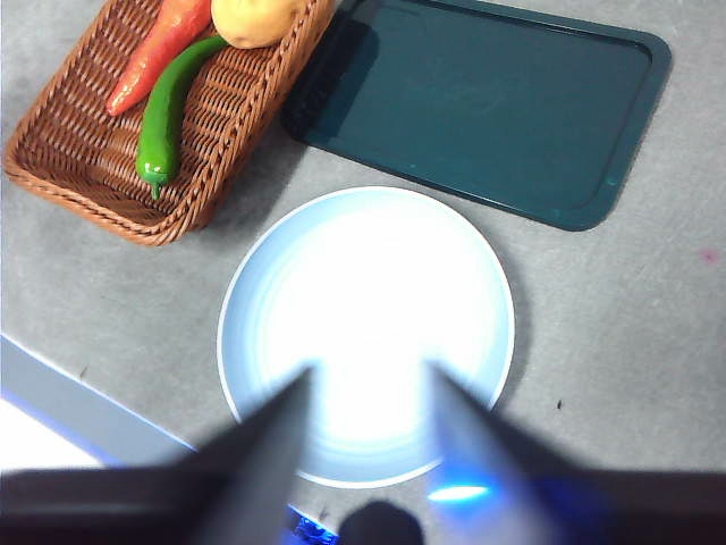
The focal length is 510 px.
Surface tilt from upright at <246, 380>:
46°
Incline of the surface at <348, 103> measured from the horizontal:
2°
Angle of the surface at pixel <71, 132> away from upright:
29°
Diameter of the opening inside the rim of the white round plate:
19.0cm
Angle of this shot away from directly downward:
23°
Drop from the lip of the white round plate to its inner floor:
2.4cm
